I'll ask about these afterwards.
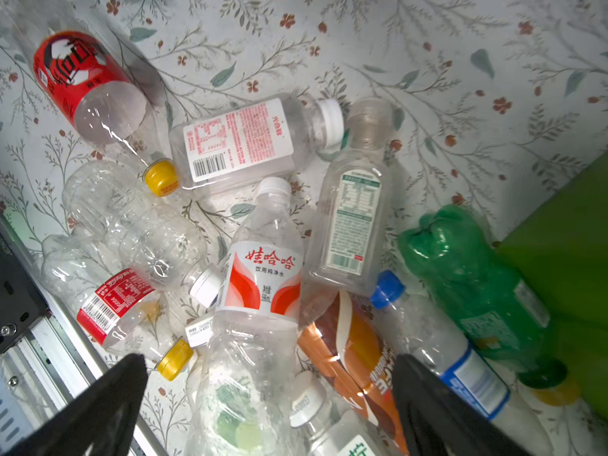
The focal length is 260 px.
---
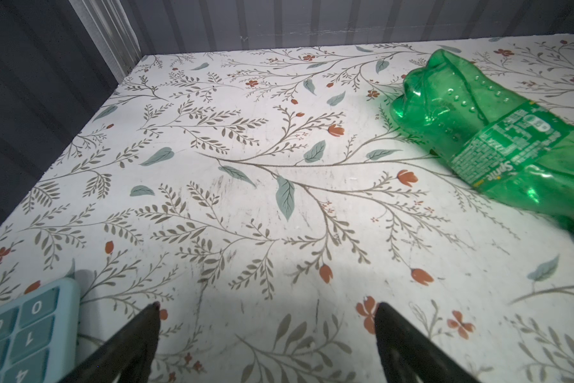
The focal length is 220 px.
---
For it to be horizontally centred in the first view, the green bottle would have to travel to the left.
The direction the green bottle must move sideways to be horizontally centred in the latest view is left.
